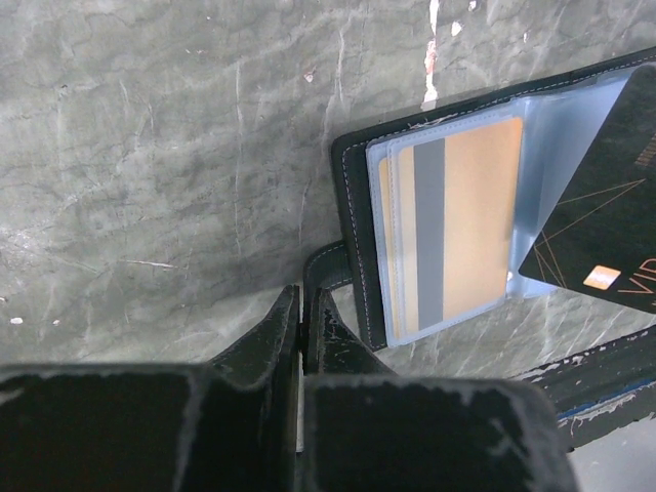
From the camera's view, to sweep the dark card @ (592, 250) away from the gripper, do you sweep to the left? no
To push the dark card @ (592, 250) off the nearer of the photo's left and right edges, which side of it do I poke, left or right? left
